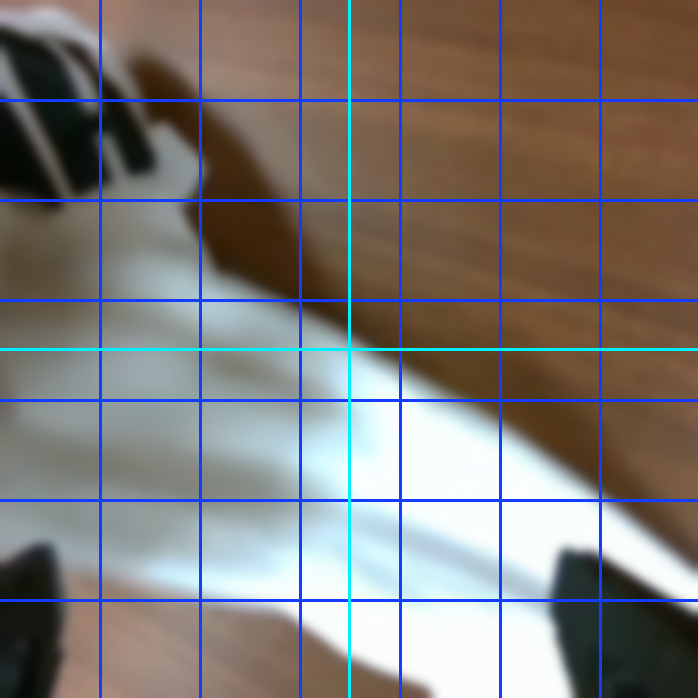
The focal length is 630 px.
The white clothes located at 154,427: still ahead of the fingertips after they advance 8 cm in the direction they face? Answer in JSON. {"estimate": true}
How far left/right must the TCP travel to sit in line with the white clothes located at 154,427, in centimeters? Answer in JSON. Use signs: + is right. {"right_cm": -8.1}
